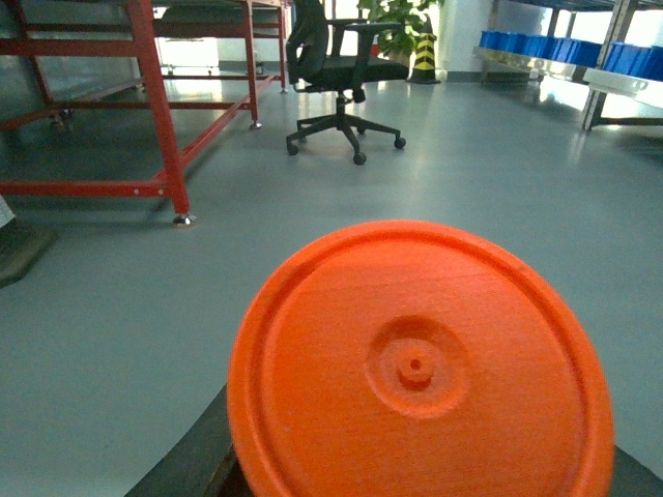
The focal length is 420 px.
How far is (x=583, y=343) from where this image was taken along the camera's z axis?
6.4 centimetres

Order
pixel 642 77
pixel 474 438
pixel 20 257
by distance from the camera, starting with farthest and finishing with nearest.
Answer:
pixel 642 77, pixel 20 257, pixel 474 438

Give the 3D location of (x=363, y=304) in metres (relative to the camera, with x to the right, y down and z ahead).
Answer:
(0.004, 0.007, 0.065)

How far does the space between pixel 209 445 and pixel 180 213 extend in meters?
1.471

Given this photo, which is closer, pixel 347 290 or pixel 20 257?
pixel 347 290

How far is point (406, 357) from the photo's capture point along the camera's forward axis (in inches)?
2.52

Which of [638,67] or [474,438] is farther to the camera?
[638,67]

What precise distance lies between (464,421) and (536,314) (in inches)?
0.78

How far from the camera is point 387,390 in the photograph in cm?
6.4

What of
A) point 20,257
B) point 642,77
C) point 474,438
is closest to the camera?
point 474,438

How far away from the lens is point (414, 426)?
0.064m

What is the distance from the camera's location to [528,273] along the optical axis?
6.6 cm

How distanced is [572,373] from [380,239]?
0.035m

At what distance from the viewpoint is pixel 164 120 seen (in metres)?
1.266

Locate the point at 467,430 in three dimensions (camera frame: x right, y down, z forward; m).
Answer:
(0.020, 0.026, 0.063)

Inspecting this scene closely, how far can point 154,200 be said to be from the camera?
1.639 meters

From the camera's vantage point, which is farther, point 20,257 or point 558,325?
point 20,257

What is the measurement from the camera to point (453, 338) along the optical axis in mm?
64

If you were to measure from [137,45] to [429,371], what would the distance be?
1.369 m

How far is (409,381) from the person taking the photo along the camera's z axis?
0.064 metres

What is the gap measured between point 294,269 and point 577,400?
4.7cm

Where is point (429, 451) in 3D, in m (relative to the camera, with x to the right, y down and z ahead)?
(0.014, 0.029, 0.063)
